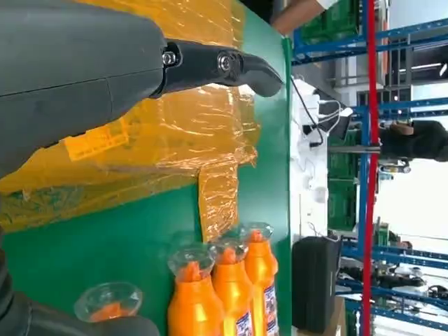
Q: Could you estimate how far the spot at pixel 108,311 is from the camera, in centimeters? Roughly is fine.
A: around 28 cm
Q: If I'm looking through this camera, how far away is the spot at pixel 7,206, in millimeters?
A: around 221 mm
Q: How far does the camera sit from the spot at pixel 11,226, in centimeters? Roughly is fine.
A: around 22 cm
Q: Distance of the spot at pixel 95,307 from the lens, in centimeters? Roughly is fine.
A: around 28 cm
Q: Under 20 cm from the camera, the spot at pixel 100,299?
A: no
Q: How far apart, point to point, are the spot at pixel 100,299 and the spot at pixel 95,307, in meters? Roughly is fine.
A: around 0.01 m
